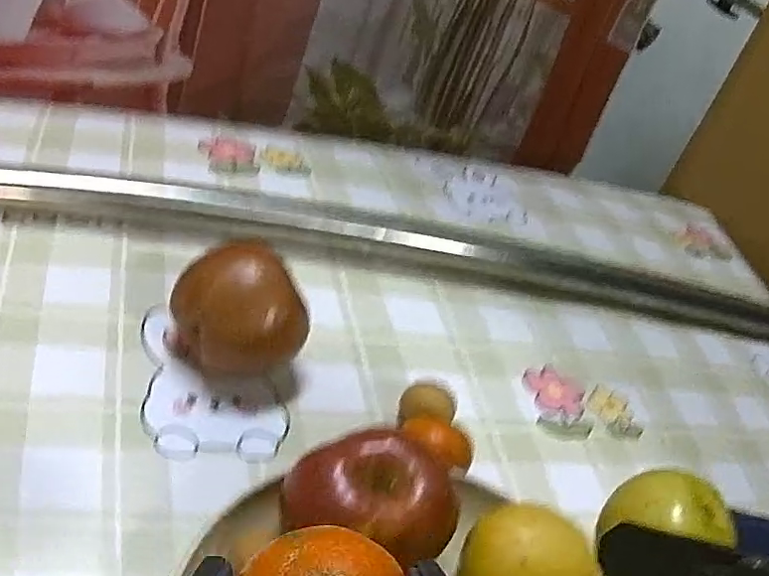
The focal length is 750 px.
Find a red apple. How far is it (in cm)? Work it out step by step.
Pixel: (371, 489)
Endpoints: (293, 466), (457, 514)
Size in pixels = sqrt((457 - 293)^2 + (514 - 466)^2) = 171 px
Real size: about 6.6 cm
Depth = focal length * real size / size in pixels = 750 * 6.6 / 171 = 28.9 cm
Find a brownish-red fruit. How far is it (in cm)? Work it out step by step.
Pixel: (238, 310)
Endpoints: (204, 253), (266, 376)
Size in pixels = sqrt((266 - 204)^2 + (376 - 253)^2) = 138 px
Real size: about 6.5 cm
Depth = focal length * real size / size in pixels = 750 * 6.5 / 138 = 35.3 cm
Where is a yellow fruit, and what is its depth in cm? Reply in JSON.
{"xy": [525, 558], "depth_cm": 28.1}
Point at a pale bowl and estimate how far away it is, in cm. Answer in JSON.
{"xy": [222, 523], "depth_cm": 28.6}
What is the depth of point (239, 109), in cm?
74.2
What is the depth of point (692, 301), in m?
0.525
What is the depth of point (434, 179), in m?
0.576
